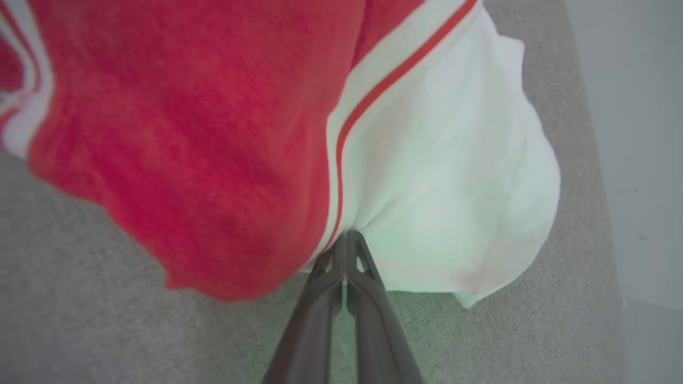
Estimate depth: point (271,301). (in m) about 0.101 m
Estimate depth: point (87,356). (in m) about 0.083 m
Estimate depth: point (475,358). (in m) about 0.145 m
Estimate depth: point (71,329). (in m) about 0.081 m
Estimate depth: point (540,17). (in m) about 0.167 m
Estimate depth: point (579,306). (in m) about 0.196 m
